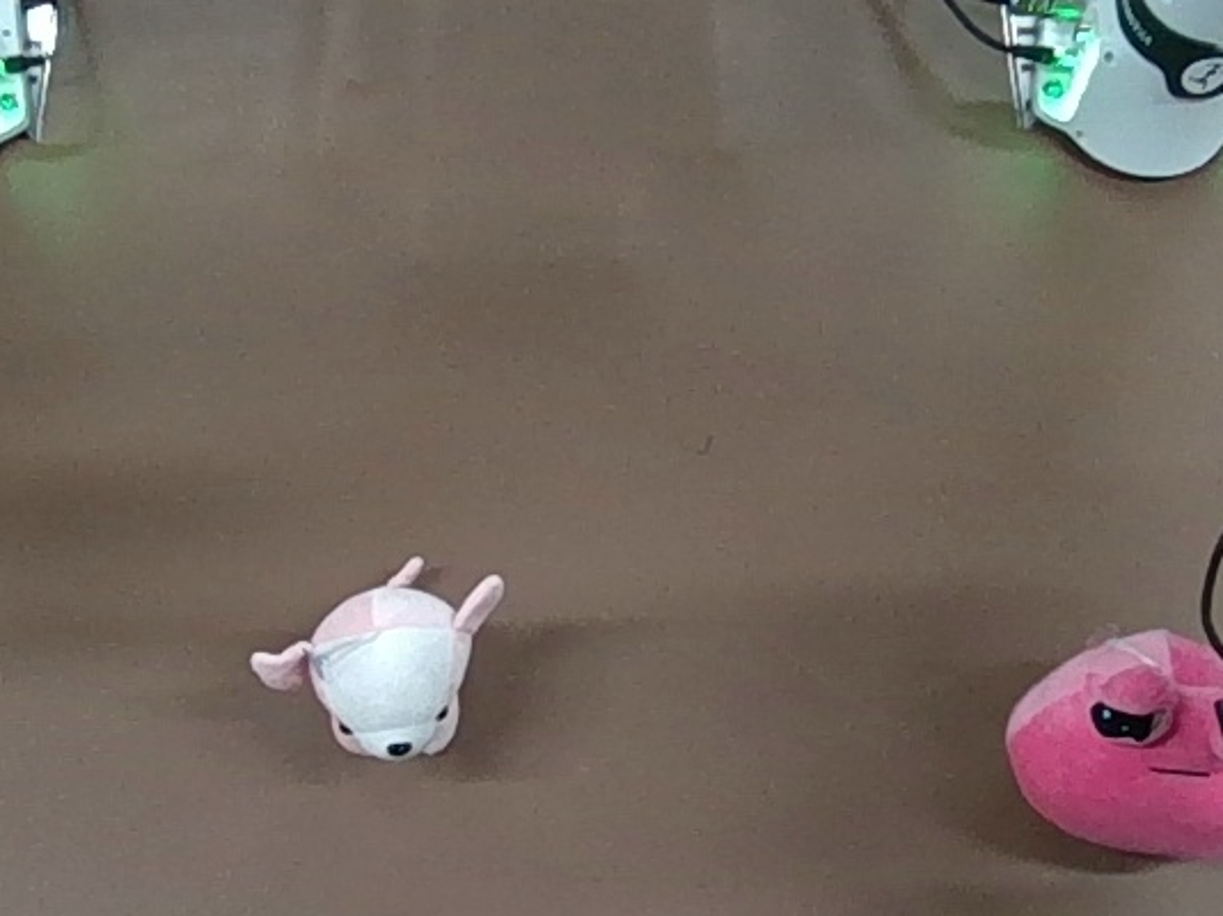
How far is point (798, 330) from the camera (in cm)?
123.0
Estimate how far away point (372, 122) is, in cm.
130.0
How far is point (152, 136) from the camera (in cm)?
131.0
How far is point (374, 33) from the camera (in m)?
1.333
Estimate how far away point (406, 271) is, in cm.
125.5
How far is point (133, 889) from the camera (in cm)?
108.0
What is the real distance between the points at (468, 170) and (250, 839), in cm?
59.6
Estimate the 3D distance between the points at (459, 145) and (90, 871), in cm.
67.5
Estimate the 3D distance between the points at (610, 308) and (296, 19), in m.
0.411
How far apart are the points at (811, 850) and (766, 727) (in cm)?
9.7
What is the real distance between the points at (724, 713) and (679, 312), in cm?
34.3
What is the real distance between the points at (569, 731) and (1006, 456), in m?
0.412
